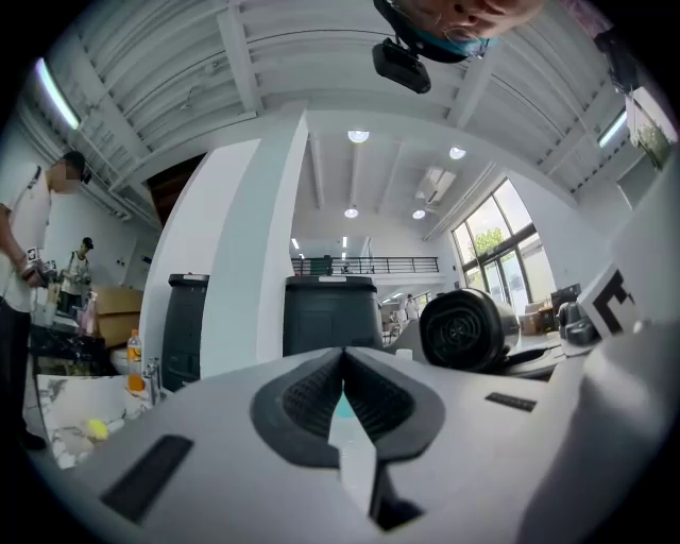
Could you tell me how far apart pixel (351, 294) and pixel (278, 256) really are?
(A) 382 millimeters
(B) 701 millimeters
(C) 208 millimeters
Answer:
(A)
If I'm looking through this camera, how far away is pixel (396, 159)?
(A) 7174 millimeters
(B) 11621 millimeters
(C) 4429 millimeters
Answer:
(C)
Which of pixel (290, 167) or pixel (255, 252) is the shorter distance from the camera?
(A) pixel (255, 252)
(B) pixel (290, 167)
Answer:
(A)
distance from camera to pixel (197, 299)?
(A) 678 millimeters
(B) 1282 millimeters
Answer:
(A)
